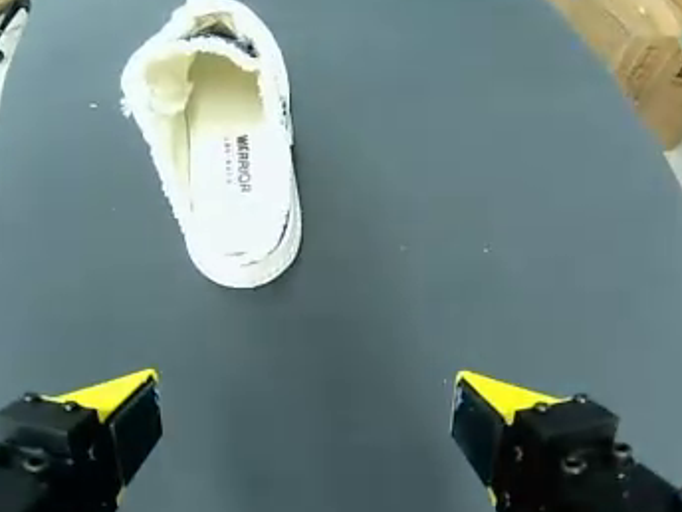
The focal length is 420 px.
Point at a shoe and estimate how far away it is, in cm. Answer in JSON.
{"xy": [205, 88], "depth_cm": 30.7}
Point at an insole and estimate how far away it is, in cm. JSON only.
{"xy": [240, 183], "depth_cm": 28.0}
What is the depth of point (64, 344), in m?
0.253
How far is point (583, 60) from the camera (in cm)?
37.5
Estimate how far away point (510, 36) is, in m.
0.386
